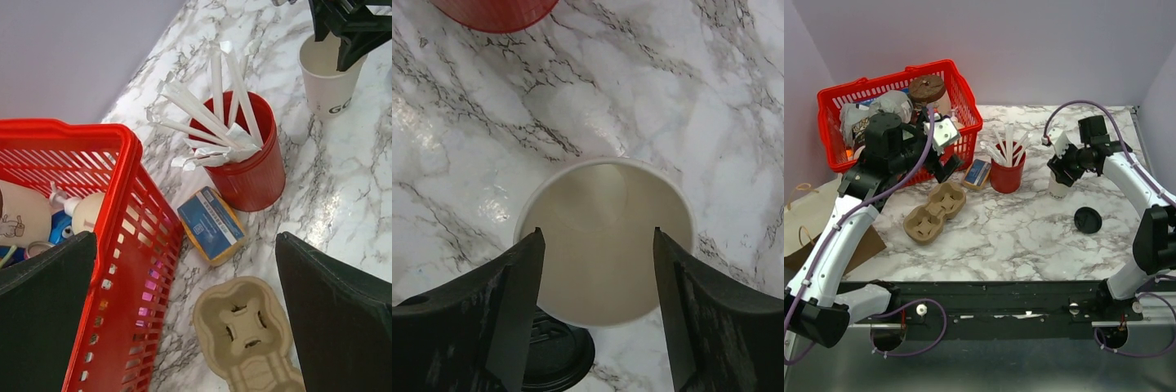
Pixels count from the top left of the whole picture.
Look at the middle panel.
What's the range from the camera to the black lid near (556,361)? (Unit: mm) A rough figure will do. Return JSON.
=> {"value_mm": 289}
Where is the black lid near (556,361) left-right relative to the gripper fingers, and how far? (Unit: mm) A rough figure will do. Return JSON. Use signs: + is left.
=> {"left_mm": 43}
